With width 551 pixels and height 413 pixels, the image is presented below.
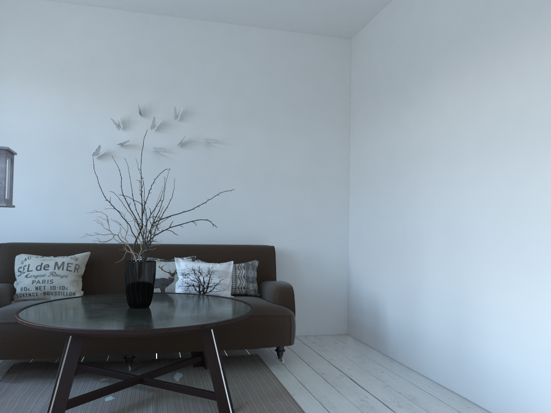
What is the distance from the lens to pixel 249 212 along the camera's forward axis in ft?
14.0

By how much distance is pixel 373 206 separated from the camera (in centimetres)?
402

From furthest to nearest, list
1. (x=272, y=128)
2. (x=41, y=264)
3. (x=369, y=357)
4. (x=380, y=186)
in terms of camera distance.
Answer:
(x=272, y=128) > (x=380, y=186) > (x=369, y=357) > (x=41, y=264)

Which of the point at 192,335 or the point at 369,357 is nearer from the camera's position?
the point at 192,335

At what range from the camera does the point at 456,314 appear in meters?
2.90

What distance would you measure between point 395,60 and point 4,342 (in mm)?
3347

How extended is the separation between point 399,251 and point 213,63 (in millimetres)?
2284

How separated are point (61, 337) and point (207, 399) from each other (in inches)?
40.0

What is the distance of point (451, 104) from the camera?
3002mm

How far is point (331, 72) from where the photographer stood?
451cm

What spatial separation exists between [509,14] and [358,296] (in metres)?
2.54

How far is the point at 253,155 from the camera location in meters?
4.30

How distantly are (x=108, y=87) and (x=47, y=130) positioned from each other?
0.60 m

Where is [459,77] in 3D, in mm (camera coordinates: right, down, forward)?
(1129, -844, 2924)

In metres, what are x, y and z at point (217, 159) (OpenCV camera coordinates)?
(-0.52, -0.49, 4.21)

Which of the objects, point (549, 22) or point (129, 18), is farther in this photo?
point (129, 18)

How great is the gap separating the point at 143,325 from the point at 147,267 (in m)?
0.52

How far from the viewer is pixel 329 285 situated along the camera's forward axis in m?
4.45

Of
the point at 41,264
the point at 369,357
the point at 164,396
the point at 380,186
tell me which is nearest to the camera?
the point at 164,396

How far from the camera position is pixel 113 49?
158 inches

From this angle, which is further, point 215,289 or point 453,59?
point 215,289

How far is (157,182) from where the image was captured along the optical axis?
4.08 m

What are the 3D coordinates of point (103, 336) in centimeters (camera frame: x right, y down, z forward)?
(-78, 55, 217)
